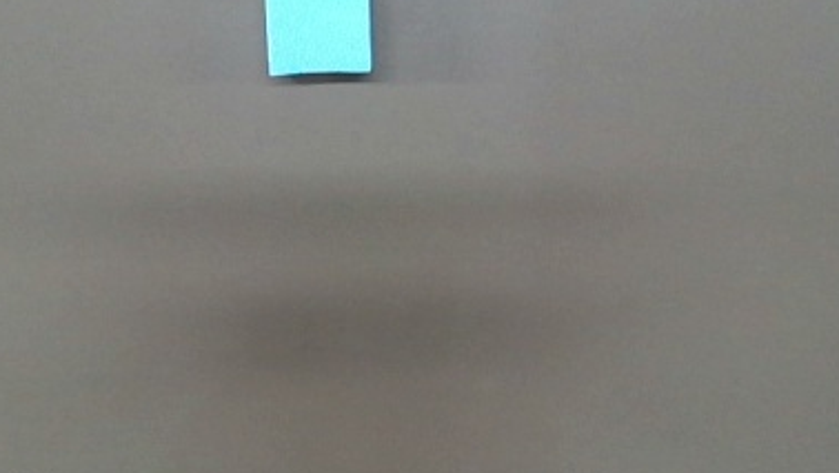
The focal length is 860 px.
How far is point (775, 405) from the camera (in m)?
0.604
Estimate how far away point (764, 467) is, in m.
0.614
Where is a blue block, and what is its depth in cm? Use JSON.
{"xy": [316, 9], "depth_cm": 50.9}
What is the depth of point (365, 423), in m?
0.615
